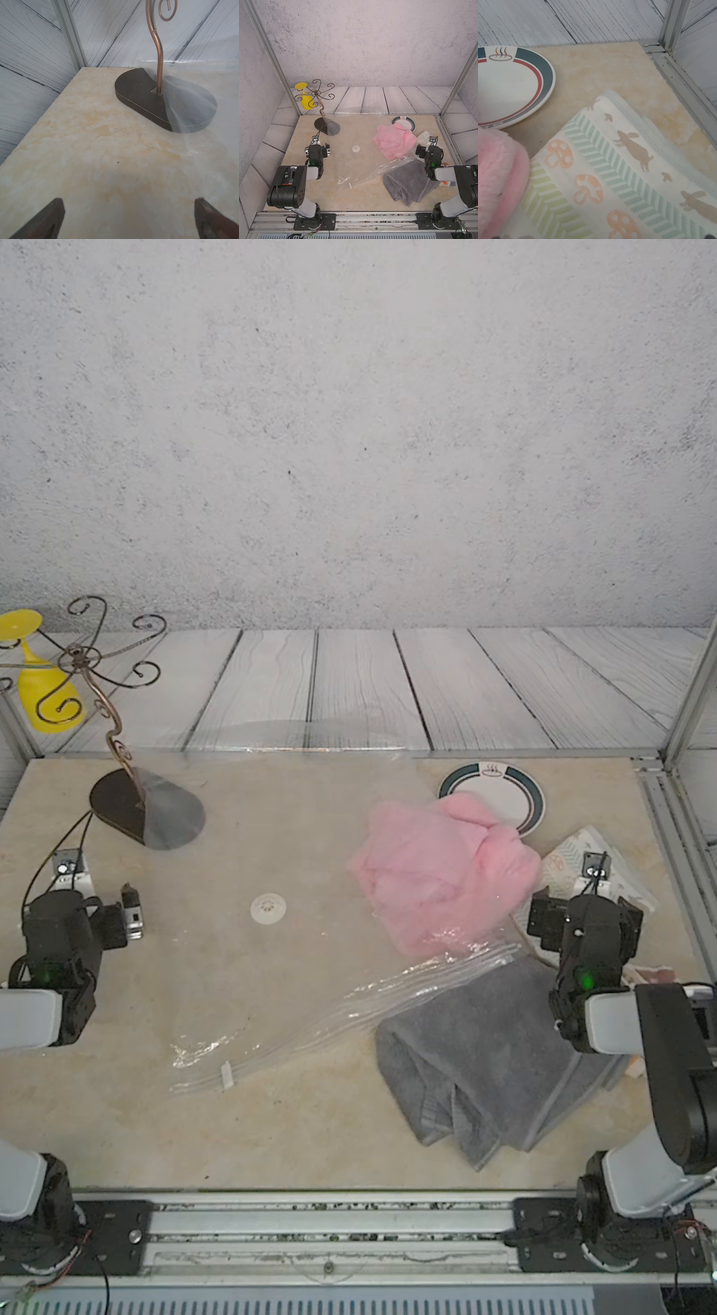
**Tell me the distance from the viewpoint to pixel (478,62). [inches]**
11 in

**How far away does the neatly folded white towel @ (614,184) sit from the point where this was shot (inches)?**
6 in

**At what distance from the camera does the rimmed plate @ (513,83) appear (inches)?**
11 in

**Is pixel (560,155) farther from the camera than pixel (630,13), or is it the other way around?**
pixel (630,13)

**Tell me how far it is between the rimmed plate @ (513,83) and the neatly folded white towel @ (614,184). [inches]**
7 in

**Between pixel (648,106) and pixel (560,155), what's the distance (inches)?**
6 in

**What's the spatial distance between pixel (702,225) and pixel (669,117) (inches)?**
5 in

**From the camera, how far is pixel (648,106) (inches)?**
11 in

